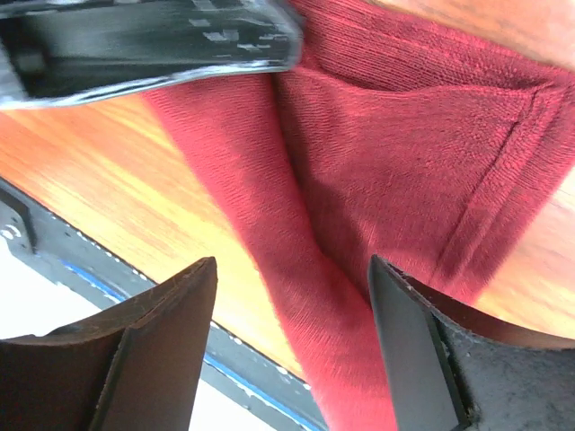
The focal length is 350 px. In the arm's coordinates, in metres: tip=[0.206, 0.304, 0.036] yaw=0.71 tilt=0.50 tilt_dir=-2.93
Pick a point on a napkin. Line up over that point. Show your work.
Napkin: pixel (405, 135)
Spot straight below the gripper: (299, 252)
Gap right in the picture ~ 0.033 m
Gap up in the picture ~ 0.052 m
Picture right, in the arm's axes = (cos(yaw), sin(yaw)) = (cos(0.71), sin(0.71)) = (0.758, 0.652)
Picture up, in the arm's axes = (-sin(yaw), cos(yaw)) = (-0.652, 0.758)
Move = gap right * picture right + gap up * picture up = 0.033 * (0.758, 0.652) + 0.052 * (-0.652, 0.758) = (-0.009, 0.061) m
New position = tip + move = (0.206, 0.304) + (-0.009, 0.061) = (0.197, 0.365) m
Length of the move = sqrt((-0.009)**2 + 0.061**2) = 0.062 m
Lined up already (within 0.02 m)? 0.062 >= 0.02, so no
